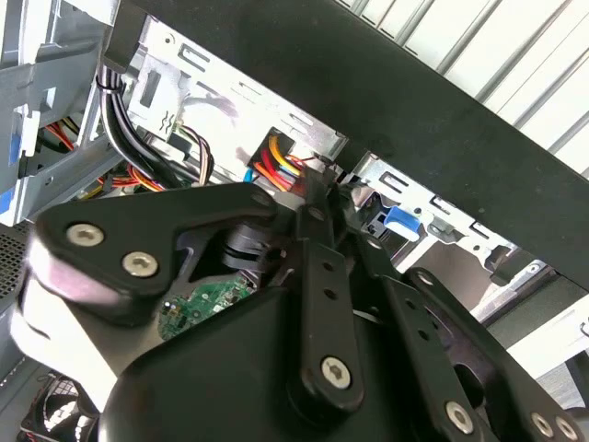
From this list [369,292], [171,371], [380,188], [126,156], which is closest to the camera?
[171,371]

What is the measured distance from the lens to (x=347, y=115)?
0.136 metres

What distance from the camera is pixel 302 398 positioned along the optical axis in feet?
0.198

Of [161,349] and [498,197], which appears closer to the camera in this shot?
[161,349]

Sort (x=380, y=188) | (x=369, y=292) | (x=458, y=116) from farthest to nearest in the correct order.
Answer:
1. (x=380, y=188)
2. (x=458, y=116)
3. (x=369, y=292)

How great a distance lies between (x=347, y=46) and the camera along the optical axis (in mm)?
124

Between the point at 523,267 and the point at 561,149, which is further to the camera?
the point at 561,149

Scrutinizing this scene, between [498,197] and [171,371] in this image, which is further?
[498,197]

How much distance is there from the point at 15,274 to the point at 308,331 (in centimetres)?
31.5

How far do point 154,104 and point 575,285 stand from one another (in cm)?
27.2

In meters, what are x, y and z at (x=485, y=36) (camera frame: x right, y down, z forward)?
(0.131, -0.124, 0.246)

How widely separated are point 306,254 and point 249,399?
1.58 inches

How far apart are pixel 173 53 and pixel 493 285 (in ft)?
0.592

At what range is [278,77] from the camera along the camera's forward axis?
0.432ft

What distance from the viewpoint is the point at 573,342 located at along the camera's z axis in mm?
414

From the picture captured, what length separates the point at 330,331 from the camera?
72 mm

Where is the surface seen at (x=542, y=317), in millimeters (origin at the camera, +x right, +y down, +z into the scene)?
(121, 48, 175)

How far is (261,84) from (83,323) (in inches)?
3.93

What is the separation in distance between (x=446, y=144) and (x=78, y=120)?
0.292 meters

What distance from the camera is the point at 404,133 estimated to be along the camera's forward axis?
0.451 feet

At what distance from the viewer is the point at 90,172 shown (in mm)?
258

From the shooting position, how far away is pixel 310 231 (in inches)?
4.51

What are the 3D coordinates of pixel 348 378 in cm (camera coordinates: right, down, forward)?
(1.0, 2.8, 6.4)
